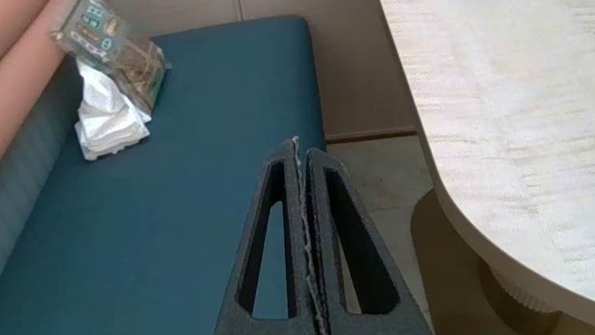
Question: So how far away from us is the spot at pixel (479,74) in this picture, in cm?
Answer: About 50.9 cm

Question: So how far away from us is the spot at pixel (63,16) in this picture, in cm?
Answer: About 96.1 cm

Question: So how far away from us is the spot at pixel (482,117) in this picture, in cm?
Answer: About 45.4 cm

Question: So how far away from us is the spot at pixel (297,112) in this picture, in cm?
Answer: About 102.4 cm

